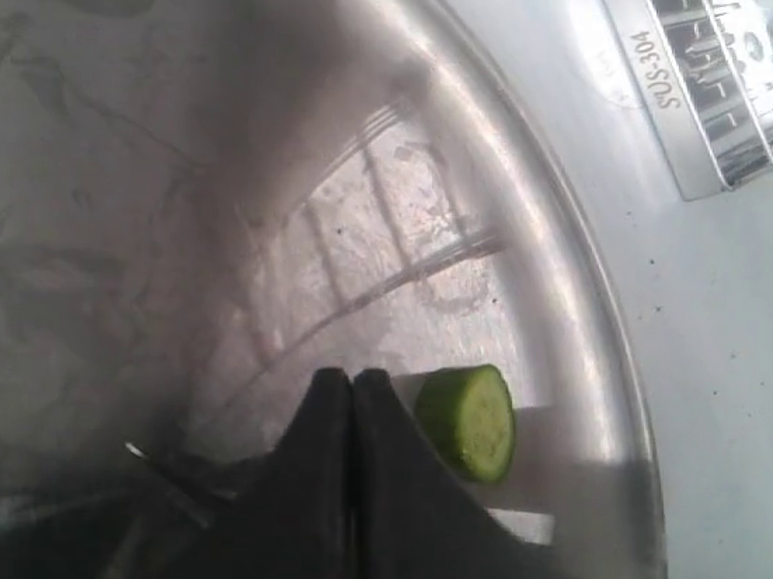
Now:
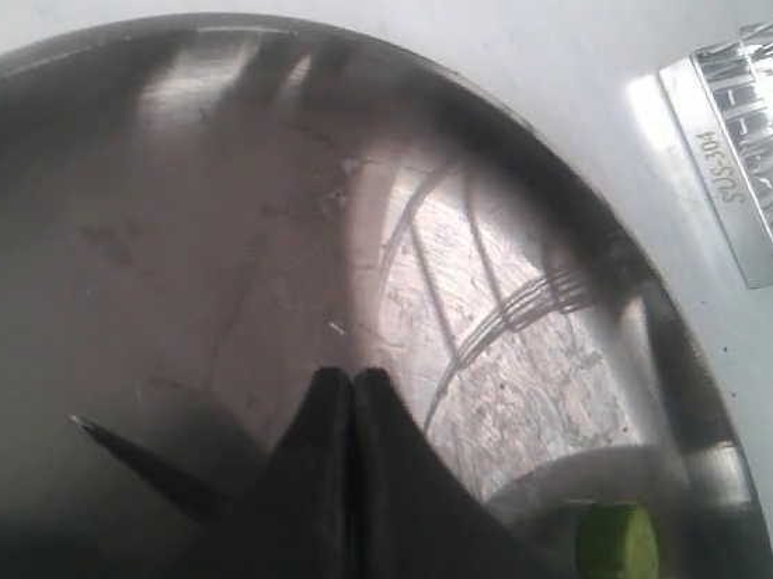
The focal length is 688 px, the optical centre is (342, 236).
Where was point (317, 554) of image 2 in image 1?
on the gripper
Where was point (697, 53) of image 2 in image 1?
out of view
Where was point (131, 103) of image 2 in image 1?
out of view
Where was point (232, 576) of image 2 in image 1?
on the gripper
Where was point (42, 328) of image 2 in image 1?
out of view
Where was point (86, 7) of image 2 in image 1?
out of view
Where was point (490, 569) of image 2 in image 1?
on the gripper
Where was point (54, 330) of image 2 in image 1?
out of view
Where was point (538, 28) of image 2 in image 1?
out of view
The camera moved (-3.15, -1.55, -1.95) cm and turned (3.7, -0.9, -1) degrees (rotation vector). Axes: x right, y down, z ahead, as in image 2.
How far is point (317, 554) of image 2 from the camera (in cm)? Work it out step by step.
Same point in image 1: it moves with the camera, so can't triangulate
Depth by eye ~ 6.6 cm
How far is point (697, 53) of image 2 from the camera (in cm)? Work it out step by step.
Same point in image 1: out of view, so can't triangulate
Depth by eye ~ 29.5 cm
